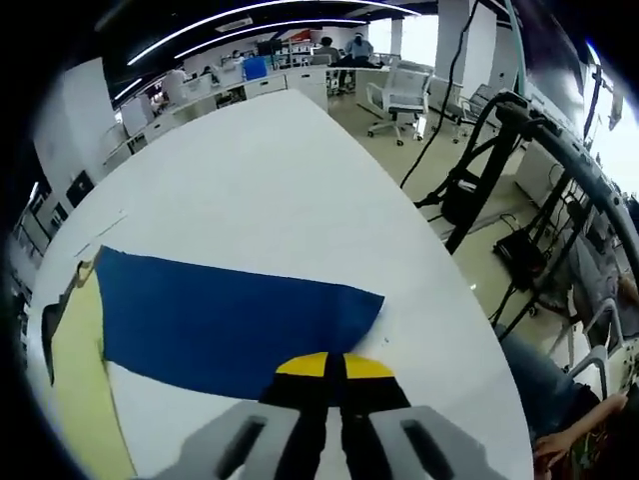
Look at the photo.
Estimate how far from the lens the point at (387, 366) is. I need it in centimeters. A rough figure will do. Estimated at 12cm.
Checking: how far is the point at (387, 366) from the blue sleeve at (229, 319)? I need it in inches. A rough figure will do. Looks like 4in.
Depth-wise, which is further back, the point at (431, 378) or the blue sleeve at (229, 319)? I'd go with the blue sleeve at (229, 319).
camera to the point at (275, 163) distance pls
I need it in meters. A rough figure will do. Around 0.27m.
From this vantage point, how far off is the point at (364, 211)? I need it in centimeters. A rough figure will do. Its depth is about 20cm.
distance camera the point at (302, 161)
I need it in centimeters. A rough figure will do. 26cm from the camera.
